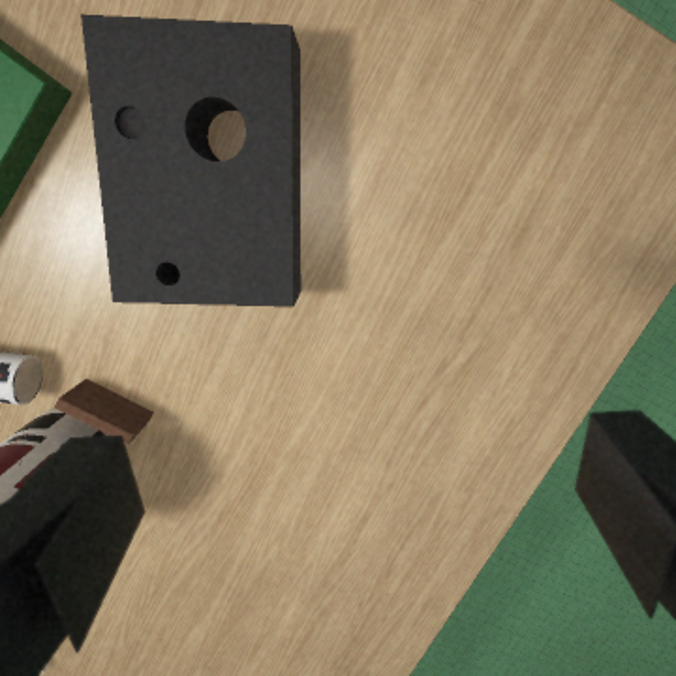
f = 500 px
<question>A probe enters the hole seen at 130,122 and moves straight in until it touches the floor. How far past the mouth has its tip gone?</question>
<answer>Roughly 0.5 centimeters</answer>
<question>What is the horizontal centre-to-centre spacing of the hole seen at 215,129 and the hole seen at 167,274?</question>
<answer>Roughly 8.3 centimeters</answer>
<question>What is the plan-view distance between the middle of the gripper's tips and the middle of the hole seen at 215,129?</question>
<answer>Roughly 10.9 centimeters</answer>
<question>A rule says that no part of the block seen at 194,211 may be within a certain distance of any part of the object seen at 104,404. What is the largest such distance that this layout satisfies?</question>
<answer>Roughly 7.8 centimeters</answer>
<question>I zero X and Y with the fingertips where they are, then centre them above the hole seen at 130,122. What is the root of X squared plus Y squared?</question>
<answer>Roughly 14.4 centimeters</answer>
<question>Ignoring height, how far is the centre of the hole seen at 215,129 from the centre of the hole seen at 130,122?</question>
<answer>Roughly 4.4 centimeters</answer>
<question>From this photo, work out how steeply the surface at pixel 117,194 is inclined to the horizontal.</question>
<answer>Roughly 0°</answer>
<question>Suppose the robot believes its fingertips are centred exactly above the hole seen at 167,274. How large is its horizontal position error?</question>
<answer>Roughly 10.5 centimeters</answer>
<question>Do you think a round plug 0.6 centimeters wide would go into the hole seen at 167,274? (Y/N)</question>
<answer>Y</answer>
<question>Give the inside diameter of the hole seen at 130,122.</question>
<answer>Roughly 1.6 centimeters</answer>
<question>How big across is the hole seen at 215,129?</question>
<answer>Roughly 3.2 centimeters</answer>
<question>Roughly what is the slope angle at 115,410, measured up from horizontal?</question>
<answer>Roughly 90°</answer>
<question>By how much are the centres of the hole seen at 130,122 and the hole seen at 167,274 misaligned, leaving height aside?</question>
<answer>Roughly 8.1 centimeters</answer>
